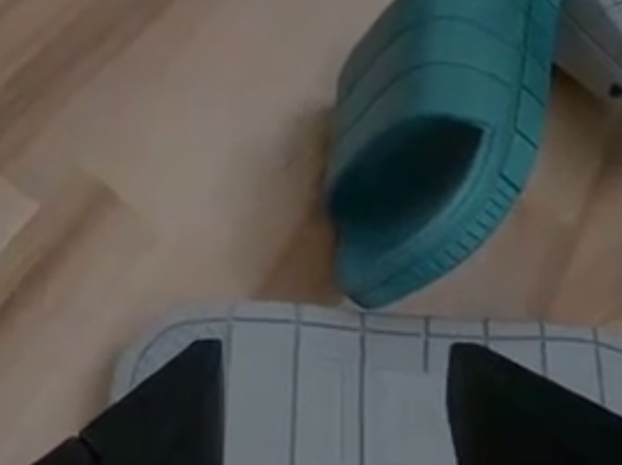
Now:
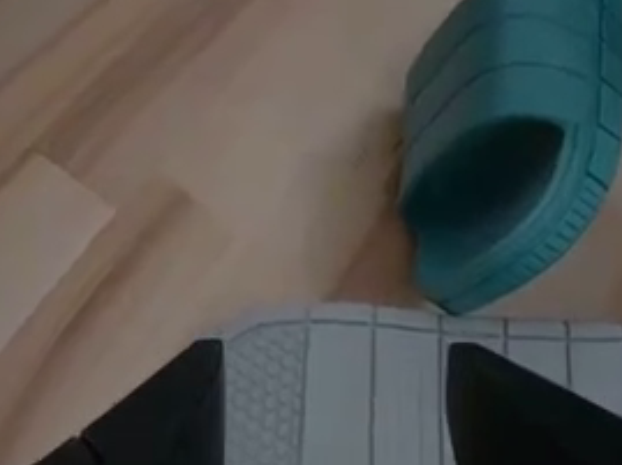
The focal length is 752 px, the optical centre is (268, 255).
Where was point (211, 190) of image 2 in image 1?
[138, 187]
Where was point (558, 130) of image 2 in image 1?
[476, 132]
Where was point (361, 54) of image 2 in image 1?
[292, 53]
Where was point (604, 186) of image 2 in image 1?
[516, 188]
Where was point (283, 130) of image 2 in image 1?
[212, 127]
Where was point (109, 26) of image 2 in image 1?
[35, 17]
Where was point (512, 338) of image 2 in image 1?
[432, 337]
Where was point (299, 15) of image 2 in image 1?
[231, 12]
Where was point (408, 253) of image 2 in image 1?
[335, 252]
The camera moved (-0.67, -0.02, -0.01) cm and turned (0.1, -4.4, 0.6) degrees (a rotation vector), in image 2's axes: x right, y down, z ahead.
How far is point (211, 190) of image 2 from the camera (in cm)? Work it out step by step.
Match in image 1: (138, 187)
Lens distortion: small
With the camera's turn undone = (138, 187) rotated by (-0.1, 4.4, -0.6) degrees = (196, 190)
Parallax in x = 196 − 211 = -15 px
Pixels from centre = 196 − 268 = -72 px
Depth = (focal length × move right − pixels from centre × move ahead) / parallax = (752 × (-0.67) − (-72) × (-0.01)) / (-15) = (-503.84 − 0.72) / (-15) = -504.56 / (-15) = 33.6 cm
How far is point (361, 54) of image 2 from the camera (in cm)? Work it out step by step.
Match in image 1: (292, 53)
Lens distortion: small
With the camera's turn undone = (292, 53) rotated by (-0.1, 4.4, -0.6) degrees = (348, 53)
Parallax in x = 348 − 361 = -13 px
Pixels from centre = 348 − 268 = 80 px
Depth = (focal length × move right − pixels from centre × move ahead) / parallax = (752 × (-0.67) − 80 × (-0.01)) / (-13) = (-503.84 − (-0.8)) / (-13) = -503.04 / (-13) = 38.7 cm
